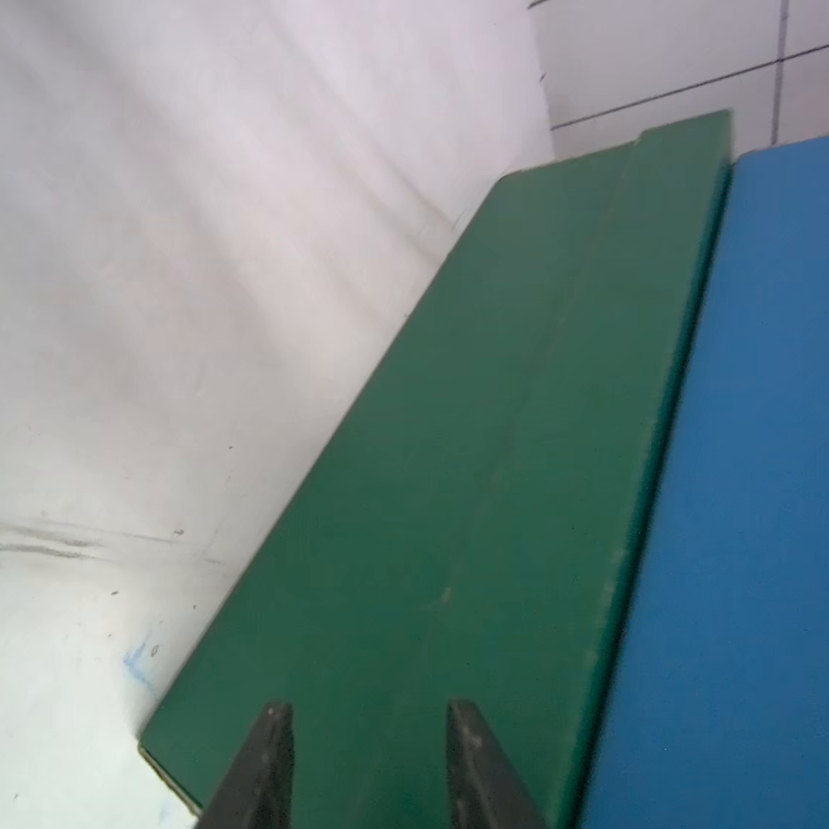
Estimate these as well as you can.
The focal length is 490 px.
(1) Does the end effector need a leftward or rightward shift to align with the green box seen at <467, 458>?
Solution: right
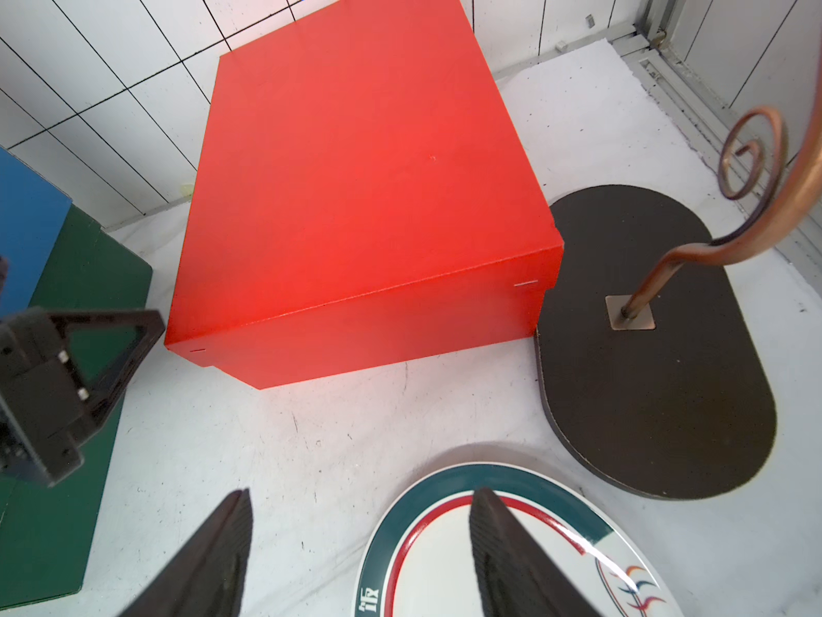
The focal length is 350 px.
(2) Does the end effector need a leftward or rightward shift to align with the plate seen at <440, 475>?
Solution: right
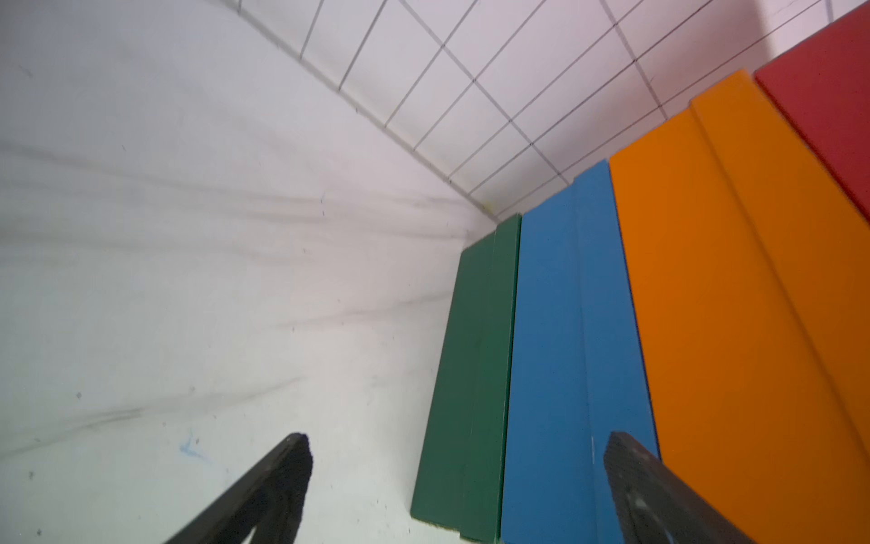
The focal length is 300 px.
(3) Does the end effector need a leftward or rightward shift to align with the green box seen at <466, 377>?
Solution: right
